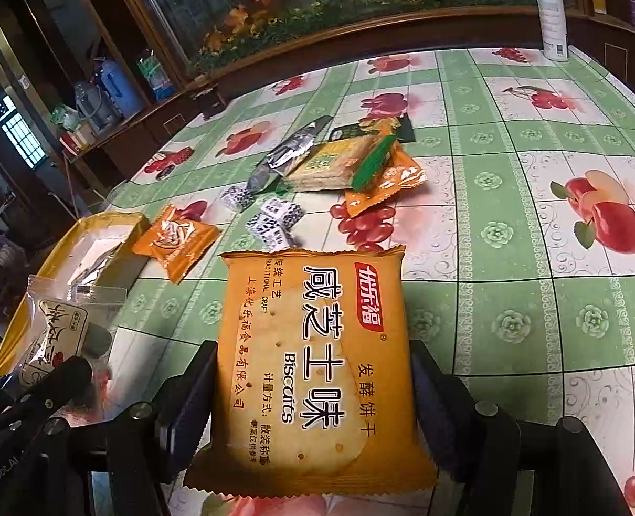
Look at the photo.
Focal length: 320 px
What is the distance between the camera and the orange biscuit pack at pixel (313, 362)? approx. 101 millimeters
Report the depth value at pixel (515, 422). approx. 64 millimeters
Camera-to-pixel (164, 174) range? approx. 474 millimeters
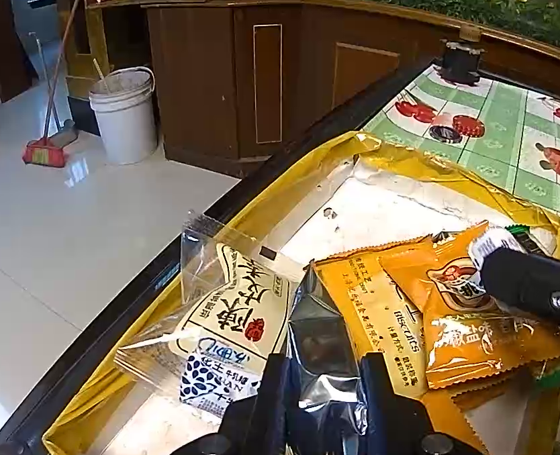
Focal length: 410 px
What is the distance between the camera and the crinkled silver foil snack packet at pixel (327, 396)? approx. 100 millimeters
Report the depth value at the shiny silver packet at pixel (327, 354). approx. 115 millimeters
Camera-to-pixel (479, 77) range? approx. 592 millimeters
